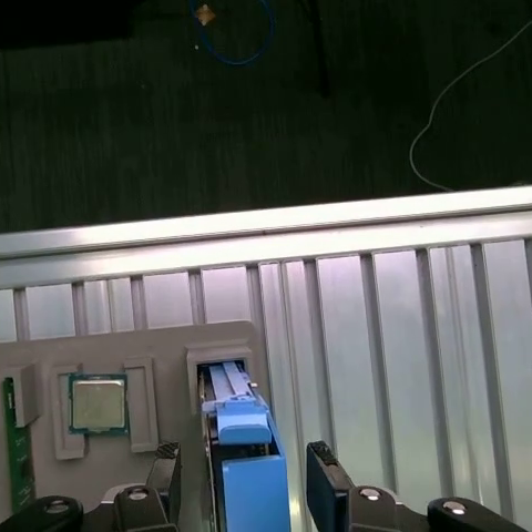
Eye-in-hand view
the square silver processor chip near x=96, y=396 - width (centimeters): 3.3
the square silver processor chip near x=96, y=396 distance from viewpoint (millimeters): 274
